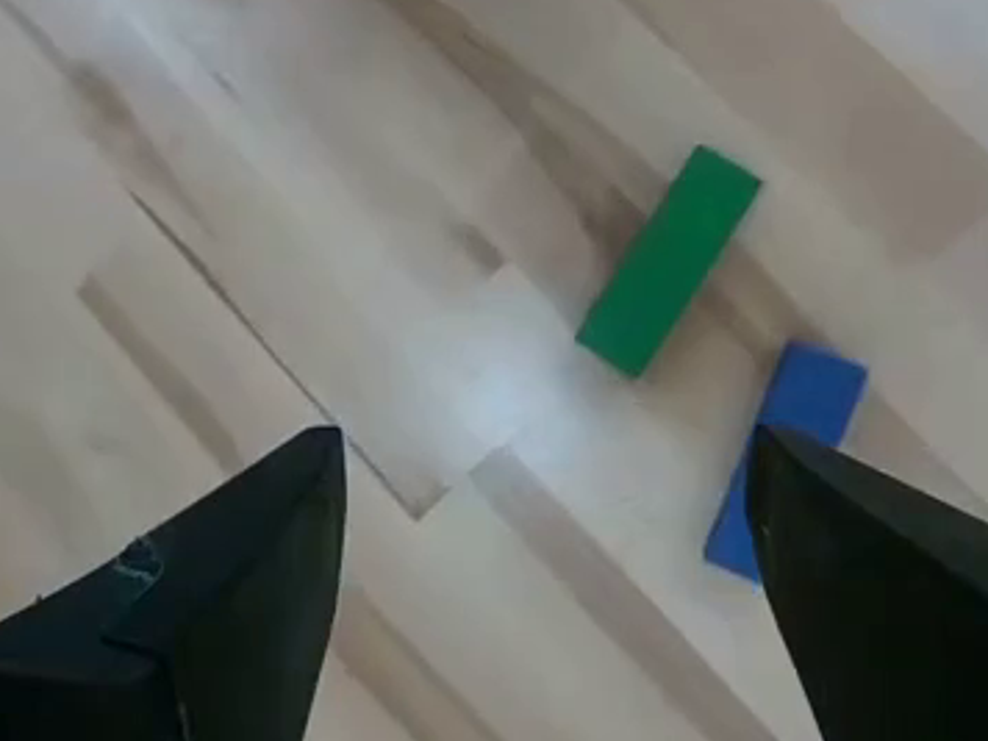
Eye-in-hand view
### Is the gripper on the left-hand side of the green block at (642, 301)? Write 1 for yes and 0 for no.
1

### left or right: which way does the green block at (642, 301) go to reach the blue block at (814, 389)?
right

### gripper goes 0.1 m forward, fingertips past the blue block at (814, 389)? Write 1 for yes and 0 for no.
0

